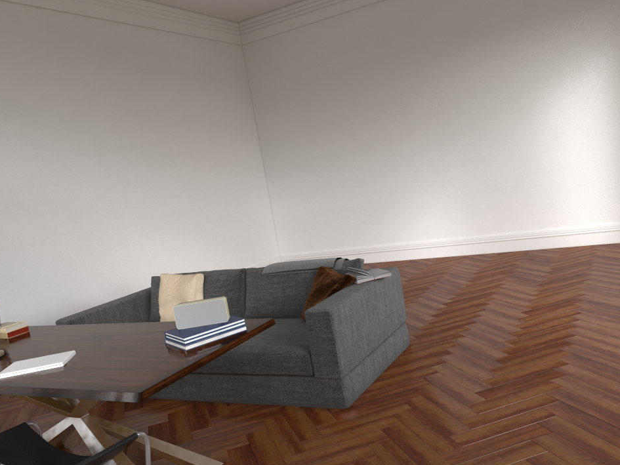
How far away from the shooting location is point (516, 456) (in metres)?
2.74

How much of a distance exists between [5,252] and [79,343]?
2.72m

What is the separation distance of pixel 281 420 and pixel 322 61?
20.6 ft

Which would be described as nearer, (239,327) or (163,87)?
(239,327)

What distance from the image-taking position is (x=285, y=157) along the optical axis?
9.27 metres

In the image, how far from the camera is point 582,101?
7.13 metres

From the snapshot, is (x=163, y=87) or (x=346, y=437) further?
(x=163, y=87)

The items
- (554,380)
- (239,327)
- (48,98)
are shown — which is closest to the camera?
(239,327)

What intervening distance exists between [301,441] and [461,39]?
6.11m

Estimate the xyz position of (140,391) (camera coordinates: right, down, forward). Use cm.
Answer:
(-68, 63, 232)

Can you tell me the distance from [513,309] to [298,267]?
2.00 m

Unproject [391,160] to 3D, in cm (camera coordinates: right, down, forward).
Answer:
(118, -104, 843)

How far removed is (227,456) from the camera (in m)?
3.27

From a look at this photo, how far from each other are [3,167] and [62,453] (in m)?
3.87

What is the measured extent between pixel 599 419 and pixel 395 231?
572 centimetres

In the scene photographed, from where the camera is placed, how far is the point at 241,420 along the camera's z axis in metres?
3.73

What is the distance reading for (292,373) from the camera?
3789 mm

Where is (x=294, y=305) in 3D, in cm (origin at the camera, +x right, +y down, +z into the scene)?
(-13, 59, 467)

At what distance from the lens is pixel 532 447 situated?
2795 mm

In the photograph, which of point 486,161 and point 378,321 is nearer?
point 378,321

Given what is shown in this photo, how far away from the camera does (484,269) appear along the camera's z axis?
701 cm

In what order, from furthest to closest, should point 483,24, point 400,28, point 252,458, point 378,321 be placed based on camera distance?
point 400,28 > point 483,24 > point 378,321 > point 252,458

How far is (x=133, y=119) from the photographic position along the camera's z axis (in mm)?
7126
